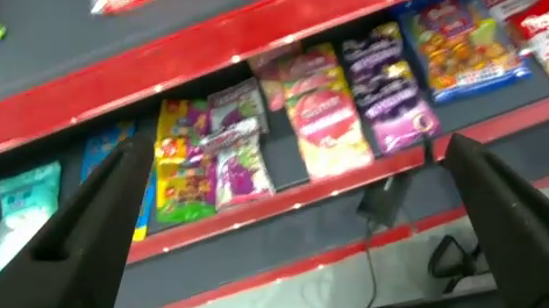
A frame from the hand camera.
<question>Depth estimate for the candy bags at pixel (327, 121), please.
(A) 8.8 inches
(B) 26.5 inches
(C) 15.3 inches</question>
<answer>B</answer>
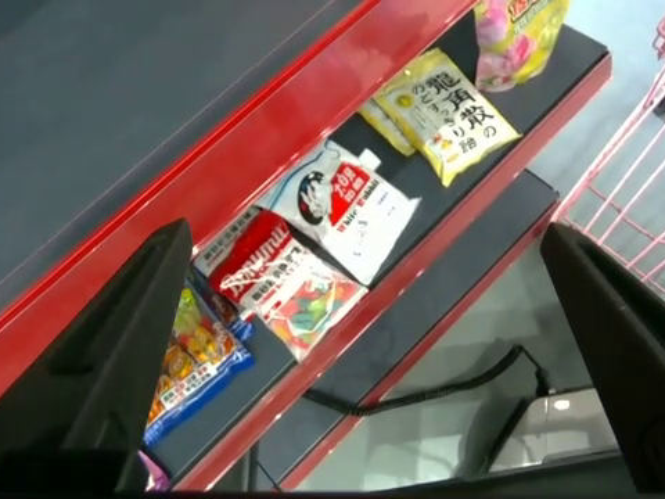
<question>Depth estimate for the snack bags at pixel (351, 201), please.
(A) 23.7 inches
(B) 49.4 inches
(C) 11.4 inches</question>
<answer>A</answer>
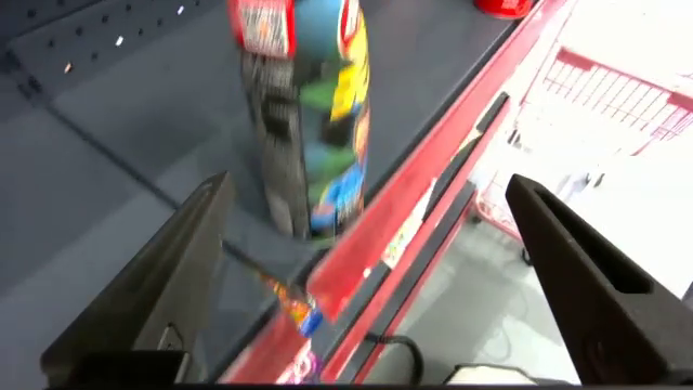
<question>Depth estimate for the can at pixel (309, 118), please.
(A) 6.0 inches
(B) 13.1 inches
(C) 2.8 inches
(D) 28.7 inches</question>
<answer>A</answer>
